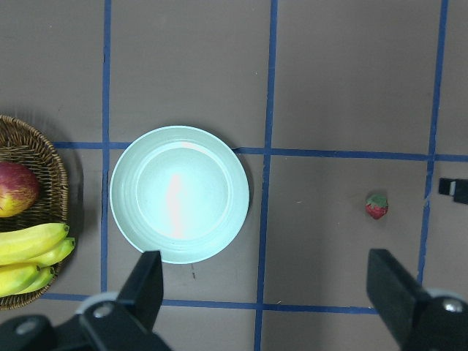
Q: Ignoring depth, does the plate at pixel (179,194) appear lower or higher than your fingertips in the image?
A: higher
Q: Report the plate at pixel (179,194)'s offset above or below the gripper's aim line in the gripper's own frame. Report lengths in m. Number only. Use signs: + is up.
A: -0.062
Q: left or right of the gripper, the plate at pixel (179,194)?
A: left
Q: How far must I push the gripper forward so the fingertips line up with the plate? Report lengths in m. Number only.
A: 0.339
